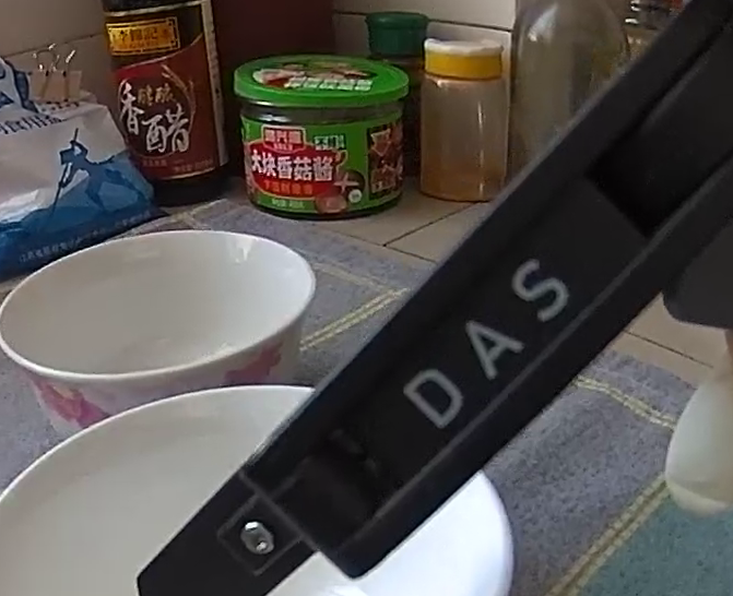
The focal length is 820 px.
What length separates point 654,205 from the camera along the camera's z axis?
0.08 m

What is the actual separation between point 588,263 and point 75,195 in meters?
0.40

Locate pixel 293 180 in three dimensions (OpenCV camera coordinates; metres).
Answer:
(-0.041, -0.068, 0.468)

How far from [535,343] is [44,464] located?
0.414 ft

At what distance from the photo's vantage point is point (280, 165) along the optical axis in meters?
0.47

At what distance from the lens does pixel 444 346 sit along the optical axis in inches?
3.33

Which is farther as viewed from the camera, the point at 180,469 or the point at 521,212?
the point at 180,469

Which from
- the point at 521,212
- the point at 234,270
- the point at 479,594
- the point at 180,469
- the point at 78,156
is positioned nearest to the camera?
the point at 521,212

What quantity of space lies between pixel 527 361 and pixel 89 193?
39.6 centimetres

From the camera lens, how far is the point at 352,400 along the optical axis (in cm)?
8.7

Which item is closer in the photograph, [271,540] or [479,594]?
[271,540]

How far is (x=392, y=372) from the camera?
8.6 centimetres

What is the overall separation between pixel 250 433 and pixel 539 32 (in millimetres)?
336

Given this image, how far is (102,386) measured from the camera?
0.22 m

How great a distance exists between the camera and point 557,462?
0.879 feet

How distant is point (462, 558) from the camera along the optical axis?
0.16m

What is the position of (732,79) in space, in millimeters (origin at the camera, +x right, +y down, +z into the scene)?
(40, -26, 81)

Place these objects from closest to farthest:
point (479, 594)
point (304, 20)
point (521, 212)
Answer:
point (521, 212) → point (479, 594) → point (304, 20)

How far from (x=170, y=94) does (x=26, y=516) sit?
0.36m

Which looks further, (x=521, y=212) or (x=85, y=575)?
(x=85, y=575)

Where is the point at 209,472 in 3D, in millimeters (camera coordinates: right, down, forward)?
(-38, 41, 189)

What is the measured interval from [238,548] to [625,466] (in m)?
0.19

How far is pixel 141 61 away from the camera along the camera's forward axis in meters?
0.47
